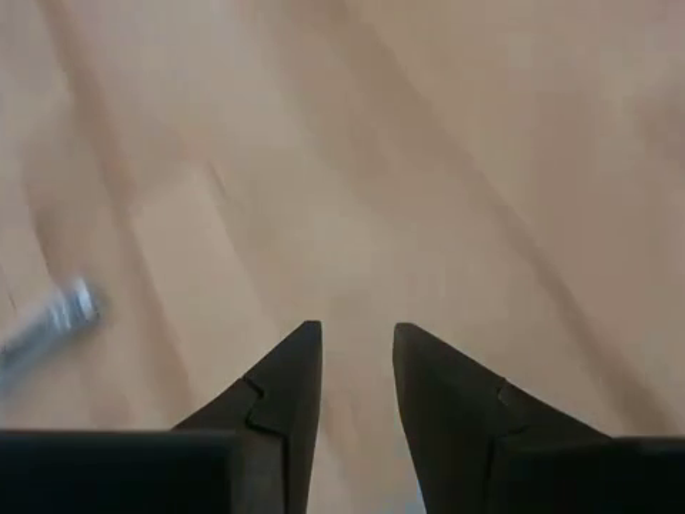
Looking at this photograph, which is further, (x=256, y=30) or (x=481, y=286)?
(x=256, y=30)

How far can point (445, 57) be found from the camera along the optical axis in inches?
6.97

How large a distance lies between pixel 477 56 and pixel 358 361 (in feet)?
0.393

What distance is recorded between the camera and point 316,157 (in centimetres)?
18.5

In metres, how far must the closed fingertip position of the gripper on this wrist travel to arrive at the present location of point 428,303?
0.055

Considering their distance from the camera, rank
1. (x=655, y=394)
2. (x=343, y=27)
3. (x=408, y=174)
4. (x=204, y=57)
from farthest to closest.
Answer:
(x=204, y=57)
(x=343, y=27)
(x=408, y=174)
(x=655, y=394)

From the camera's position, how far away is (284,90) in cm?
19.7

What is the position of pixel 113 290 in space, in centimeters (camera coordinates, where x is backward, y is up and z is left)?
(-20.2, -1.5, 10.2)

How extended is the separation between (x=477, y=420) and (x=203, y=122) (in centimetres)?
18.4

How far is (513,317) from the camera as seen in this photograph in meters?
0.150

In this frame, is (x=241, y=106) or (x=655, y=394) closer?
(x=655, y=394)

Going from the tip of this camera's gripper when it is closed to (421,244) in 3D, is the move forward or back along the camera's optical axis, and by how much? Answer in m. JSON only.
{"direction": "forward", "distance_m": 0.055}

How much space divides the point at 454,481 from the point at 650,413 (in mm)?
95

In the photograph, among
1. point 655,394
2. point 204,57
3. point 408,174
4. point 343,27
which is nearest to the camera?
point 655,394

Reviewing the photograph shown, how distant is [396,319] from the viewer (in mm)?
161

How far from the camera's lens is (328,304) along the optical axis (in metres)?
0.170

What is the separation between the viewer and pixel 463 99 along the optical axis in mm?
171

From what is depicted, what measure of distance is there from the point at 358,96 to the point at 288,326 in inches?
3.72

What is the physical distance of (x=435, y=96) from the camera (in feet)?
0.574

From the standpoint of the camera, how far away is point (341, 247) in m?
0.173

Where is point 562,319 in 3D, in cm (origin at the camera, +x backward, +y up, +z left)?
(-14.6, -1.9, -6.8)

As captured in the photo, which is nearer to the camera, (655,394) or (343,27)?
(655,394)

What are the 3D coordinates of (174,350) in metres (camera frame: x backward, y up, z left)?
(-0.186, -0.038, 0.069)

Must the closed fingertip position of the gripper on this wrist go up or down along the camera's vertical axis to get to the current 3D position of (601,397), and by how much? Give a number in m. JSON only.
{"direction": "down", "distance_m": 0.022}

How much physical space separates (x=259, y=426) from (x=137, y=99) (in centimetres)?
21.2

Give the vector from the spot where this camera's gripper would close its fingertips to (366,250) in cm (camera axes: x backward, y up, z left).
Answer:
(-6.1, 2.2, -0.2)

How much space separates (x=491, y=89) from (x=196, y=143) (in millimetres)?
125
